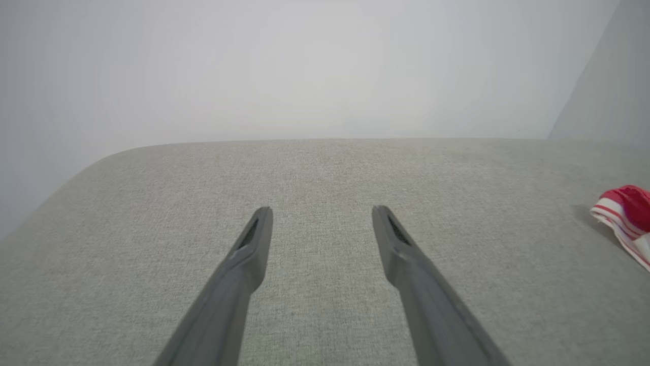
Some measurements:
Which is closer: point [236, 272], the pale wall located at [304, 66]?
point [236, 272]

